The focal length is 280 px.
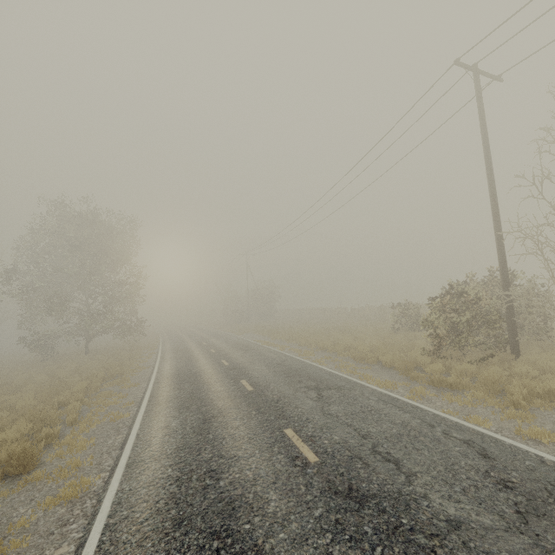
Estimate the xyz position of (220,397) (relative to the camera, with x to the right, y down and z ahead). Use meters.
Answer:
(-1.94, 4.11, 9.49)

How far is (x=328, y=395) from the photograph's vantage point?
8.66 metres

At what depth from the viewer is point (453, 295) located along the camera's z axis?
11.8 meters

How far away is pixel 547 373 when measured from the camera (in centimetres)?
888

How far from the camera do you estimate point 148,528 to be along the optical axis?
4133 mm

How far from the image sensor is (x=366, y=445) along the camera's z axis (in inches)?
219

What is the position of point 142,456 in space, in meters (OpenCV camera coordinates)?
(-3.07, 4.07, 6.31)

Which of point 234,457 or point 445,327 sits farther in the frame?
point 445,327

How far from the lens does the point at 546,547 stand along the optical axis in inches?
123

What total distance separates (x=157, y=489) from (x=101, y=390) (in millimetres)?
10595

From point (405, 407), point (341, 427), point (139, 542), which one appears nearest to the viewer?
point (139, 542)

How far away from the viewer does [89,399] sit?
11961 mm

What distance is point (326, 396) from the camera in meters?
8.52

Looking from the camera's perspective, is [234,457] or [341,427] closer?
[234,457]

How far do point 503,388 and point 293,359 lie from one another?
8.66 meters

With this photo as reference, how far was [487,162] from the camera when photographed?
36.9ft

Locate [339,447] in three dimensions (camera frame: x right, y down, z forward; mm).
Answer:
(1245, 3423, 5574)

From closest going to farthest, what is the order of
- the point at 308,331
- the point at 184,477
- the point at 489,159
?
the point at 184,477, the point at 489,159, the point at 308,331

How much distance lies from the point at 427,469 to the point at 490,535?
1324 mm

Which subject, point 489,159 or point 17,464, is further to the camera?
point 489,159

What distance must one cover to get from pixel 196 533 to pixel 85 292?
27935 millimetres

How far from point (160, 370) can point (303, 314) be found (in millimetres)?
32987

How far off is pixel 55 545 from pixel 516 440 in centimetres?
833
